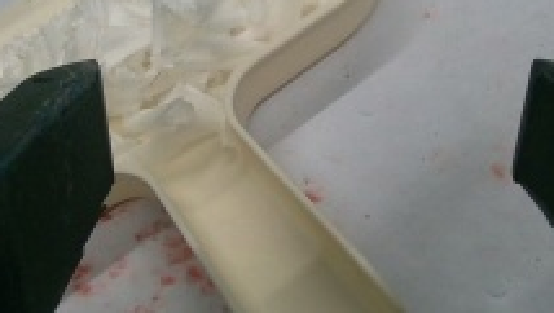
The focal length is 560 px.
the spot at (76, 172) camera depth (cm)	9.0
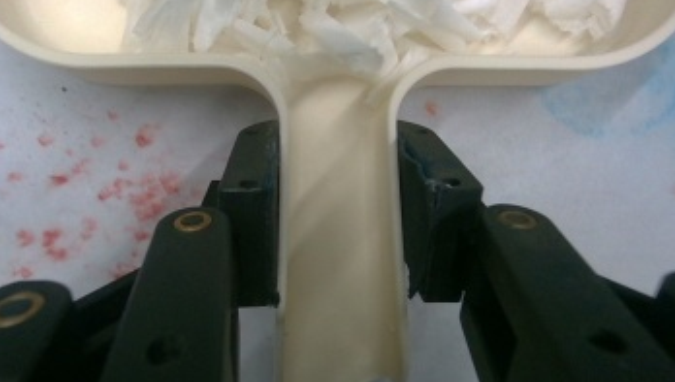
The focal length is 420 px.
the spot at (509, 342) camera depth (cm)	6.6
